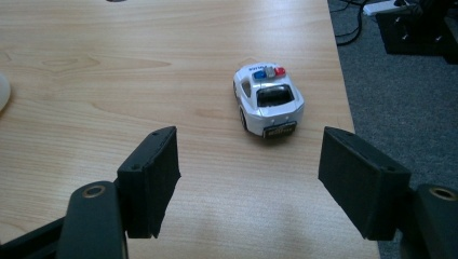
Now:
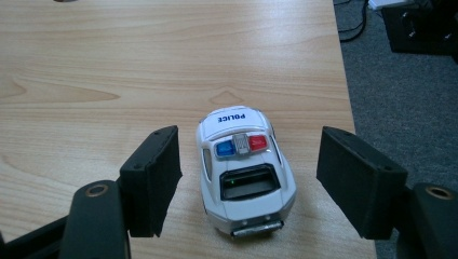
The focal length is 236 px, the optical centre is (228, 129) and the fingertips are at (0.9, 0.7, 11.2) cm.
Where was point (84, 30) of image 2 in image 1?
[136, 21]
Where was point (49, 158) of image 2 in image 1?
[125, 102]
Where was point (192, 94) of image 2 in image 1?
[225, 60]
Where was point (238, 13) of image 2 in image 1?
[253, 6]
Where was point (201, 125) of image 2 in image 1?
[237, 73]
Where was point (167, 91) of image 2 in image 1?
[206, 59]
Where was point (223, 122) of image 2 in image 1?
[252, 70]
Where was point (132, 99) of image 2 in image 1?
[180, 65]
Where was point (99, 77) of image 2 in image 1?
[153, 52]
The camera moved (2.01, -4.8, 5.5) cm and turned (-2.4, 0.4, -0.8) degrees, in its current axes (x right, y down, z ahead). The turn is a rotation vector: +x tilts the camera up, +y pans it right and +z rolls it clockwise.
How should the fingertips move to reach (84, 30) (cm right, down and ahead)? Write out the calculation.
In image 1: (136, 21)
Lens distortion: small
Without the rotation = (136, 21) rotated by (2.4, -0.4, 0.8) degrees = (134, 7)
Disparity in x = 134 − 84 = 50 px
Pixels from centre = 134 − 228 = -94 px
Depth = (focal length × move right − pixels from centre × move ahead) / disparity = (236 × 2.01 − (-94) × 5.5) / 50 = (474.36 − (-517)) / 50 = 991.36 / 50 = 19.8 cm
Right of the camera ≈ -12.2 cm
Down from the camera ≈ -8.4 cm
Offset = (right, down, depth) − fingertips = (-12.2, -8.4, 19.8) − (0.9, 0.7, 11.2) = (-13.1, -9.1, 8.6) cm
Between the fingers? no
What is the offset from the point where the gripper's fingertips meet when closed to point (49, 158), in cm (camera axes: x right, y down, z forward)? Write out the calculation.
In image 1: (125, 102)
Lens distortion: small
Without the rotation = (125, 102) rotated by (2.4, -0.4, 0.8) degrees = (123, 90)
Disparity in x = 123 − 49 = 74 px
Pixels from centre = 123 − 228 = -105 px
Depth = (focal length × move right − pixels from centre × move ahead) / disparity = (236 × 2.01 − (-105) × 5.5) / 74 = (474.36 − (-577.5)) / 74 = 1051.86 / 74 = 14.2 cm
Right of the camera = (x − centre x) × depth / focal length = (49 − 228) × 14.2 / 236 = -10.8 cm
Down from the camera = (y − centre y) × depth / focal length = (158 − 129) × 14.2 / 236 = 1.7 cm
Offset = (right, down, depth) − fingertips = (-10.8, 1.7, 14.2) − (0.9, 0.7, 11.2) = (-11.7, 1.0, 3.0) cm
Between the fingers? no
